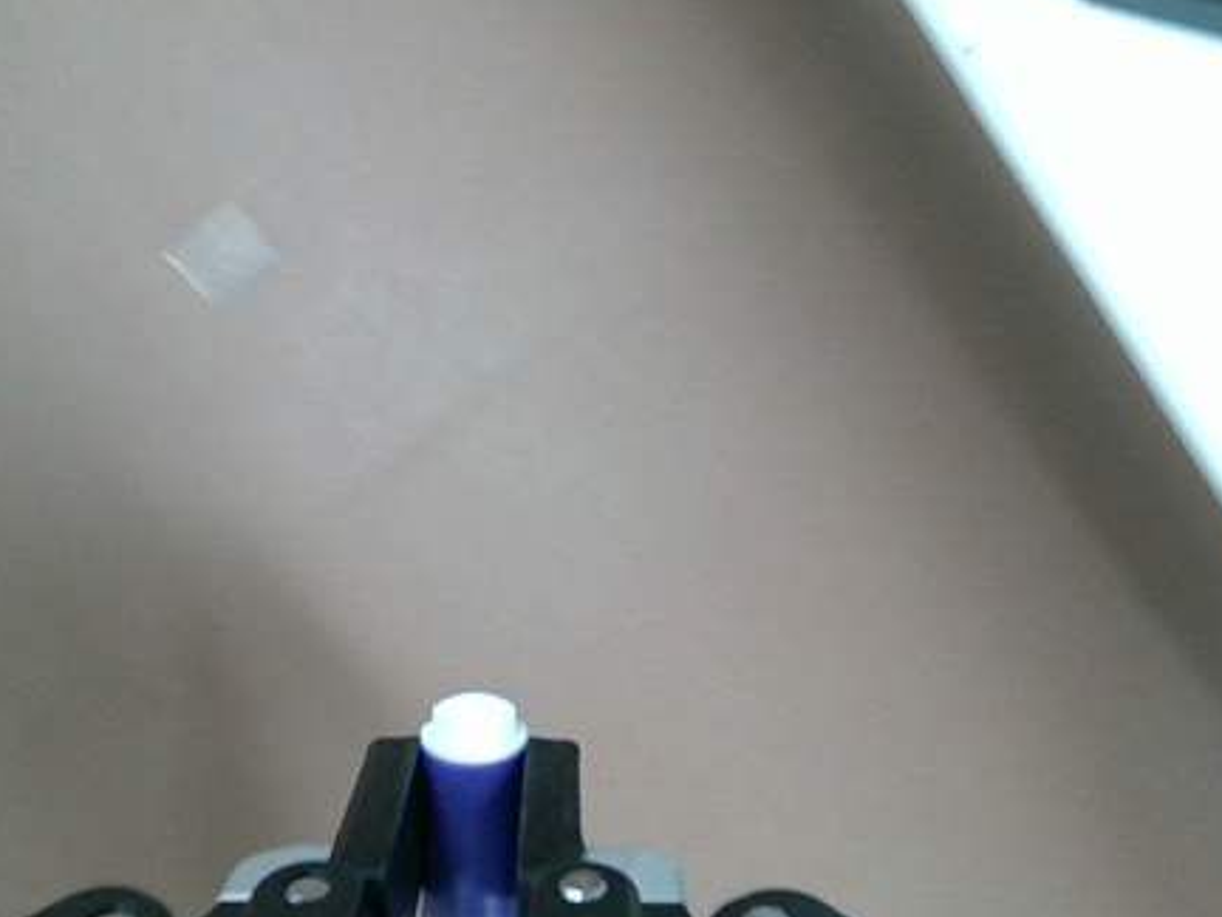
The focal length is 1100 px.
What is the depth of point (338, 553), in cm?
38.8
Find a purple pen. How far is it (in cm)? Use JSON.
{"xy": [476, 737], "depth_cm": 14.6}
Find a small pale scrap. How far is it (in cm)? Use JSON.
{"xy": [224, 253], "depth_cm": 38.3}
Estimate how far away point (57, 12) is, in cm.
37.4
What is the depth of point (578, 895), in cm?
11.6
